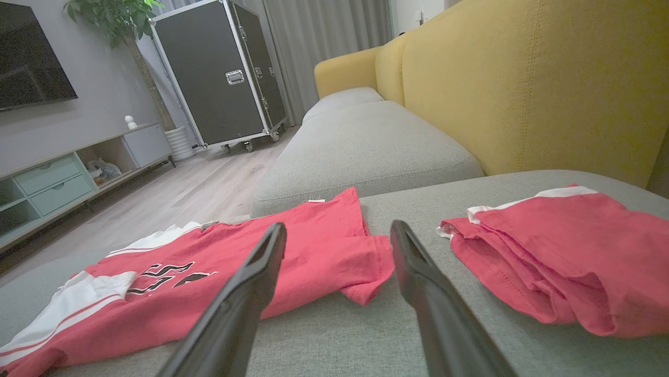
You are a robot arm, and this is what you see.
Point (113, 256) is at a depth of 38 cm.
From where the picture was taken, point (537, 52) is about 41 cm away.
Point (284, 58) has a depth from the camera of 325 cm.
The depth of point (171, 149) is 279 cm.
